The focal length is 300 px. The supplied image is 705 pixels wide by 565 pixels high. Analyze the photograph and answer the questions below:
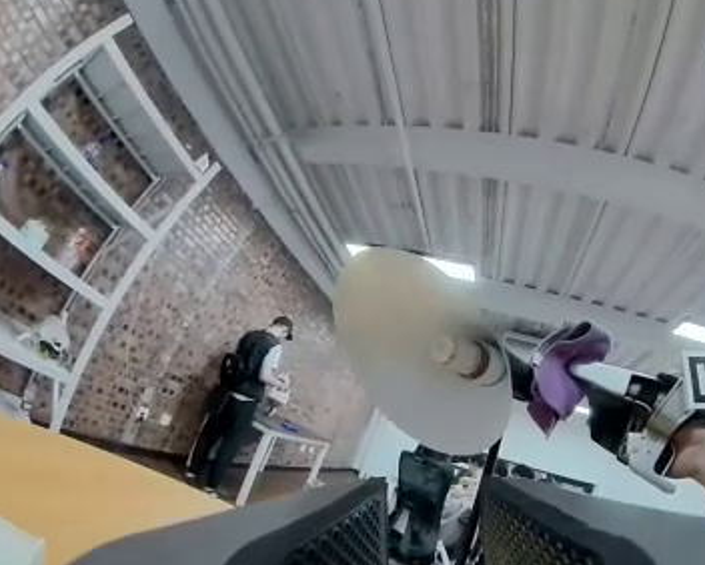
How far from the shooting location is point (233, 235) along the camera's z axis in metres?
2.695

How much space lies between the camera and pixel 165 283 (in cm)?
225.0

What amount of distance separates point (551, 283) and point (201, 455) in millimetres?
3576

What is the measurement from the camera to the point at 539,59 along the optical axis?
4.101 ft

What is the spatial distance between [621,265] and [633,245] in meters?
0.272

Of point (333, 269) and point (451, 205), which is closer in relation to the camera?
point (451, 205)

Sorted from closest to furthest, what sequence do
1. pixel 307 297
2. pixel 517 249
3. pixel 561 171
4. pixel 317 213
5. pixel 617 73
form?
pixel 617 73 < pixel 561 171 < pixel 517 249 < pixel 317 213 < pixel 307 297

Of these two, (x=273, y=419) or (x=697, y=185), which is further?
(x=273, y=419)

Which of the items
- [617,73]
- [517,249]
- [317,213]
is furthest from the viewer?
[317,213]

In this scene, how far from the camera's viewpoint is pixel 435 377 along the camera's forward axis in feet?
0.672

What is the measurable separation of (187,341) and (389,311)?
269.6cm

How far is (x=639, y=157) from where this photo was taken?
1255 millimetres

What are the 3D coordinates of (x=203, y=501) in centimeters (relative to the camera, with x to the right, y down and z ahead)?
(-40.5, 52.0, 63.9)

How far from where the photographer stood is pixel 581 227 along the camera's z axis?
6.215 feet

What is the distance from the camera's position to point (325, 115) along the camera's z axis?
2.366 metres

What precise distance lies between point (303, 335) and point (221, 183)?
1934mm

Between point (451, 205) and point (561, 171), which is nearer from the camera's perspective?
point (561, 171)

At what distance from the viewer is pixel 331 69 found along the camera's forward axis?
1986 mm

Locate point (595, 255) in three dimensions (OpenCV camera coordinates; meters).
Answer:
(2.012, -0.289, 2.003)

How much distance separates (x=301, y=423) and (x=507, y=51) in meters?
4.286

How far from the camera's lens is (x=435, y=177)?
2.335 meters

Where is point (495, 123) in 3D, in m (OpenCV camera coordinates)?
(0.862, -1.067, 1.705)

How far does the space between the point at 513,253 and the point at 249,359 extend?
250.3 cm
